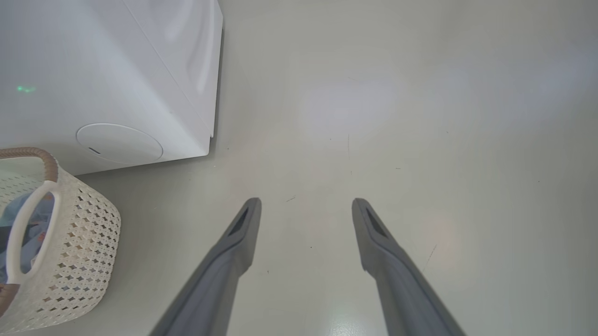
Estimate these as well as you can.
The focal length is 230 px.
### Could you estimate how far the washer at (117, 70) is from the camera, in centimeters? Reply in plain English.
That's 21.6 cm.

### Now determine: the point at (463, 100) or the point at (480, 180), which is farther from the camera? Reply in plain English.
I think the point at (463, 100).

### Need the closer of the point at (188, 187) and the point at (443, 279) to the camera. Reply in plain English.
I'd say the point at (443, 279).

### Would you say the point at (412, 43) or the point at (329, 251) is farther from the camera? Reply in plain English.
The farther one is the point at (412, 43).

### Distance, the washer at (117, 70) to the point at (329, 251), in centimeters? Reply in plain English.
Best guess: 31.0 cm.

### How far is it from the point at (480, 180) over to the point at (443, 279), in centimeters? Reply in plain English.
I'd say 15.5 cm.

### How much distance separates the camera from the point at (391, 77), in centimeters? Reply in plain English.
Roughly 43.6 cm from the viewpoint.

